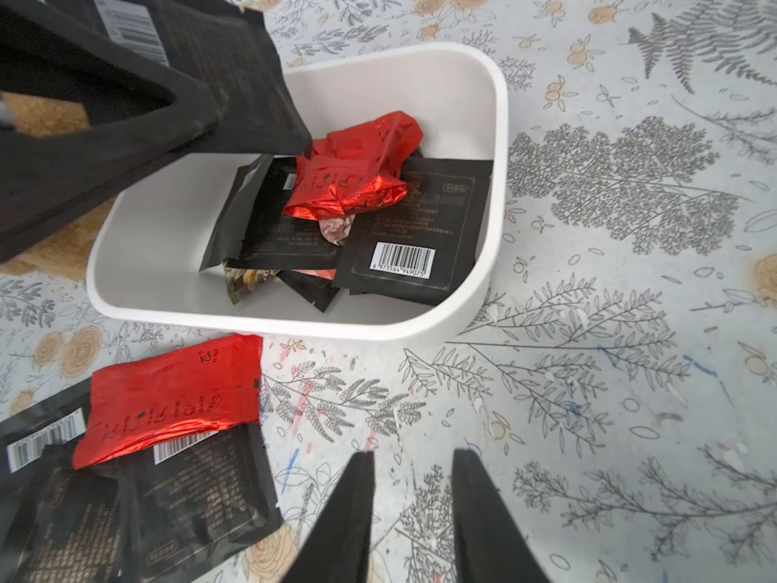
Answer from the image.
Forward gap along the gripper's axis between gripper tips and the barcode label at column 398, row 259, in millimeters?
115
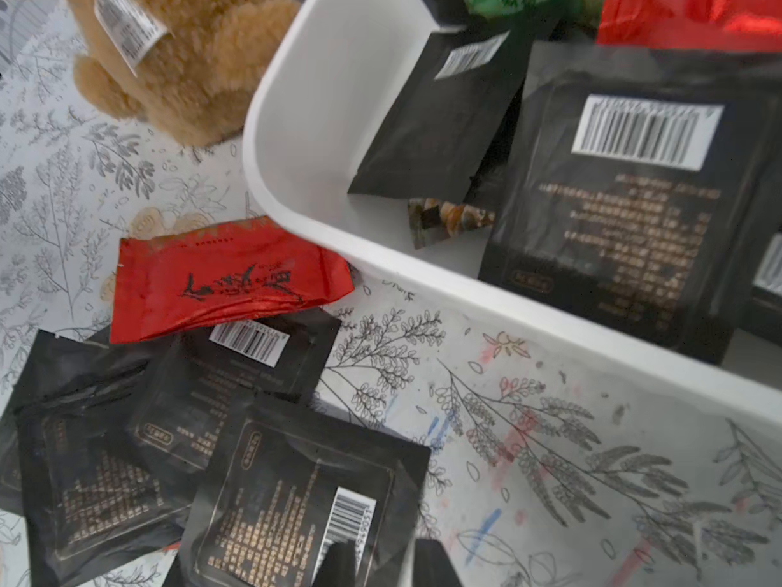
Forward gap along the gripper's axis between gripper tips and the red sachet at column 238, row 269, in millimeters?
125
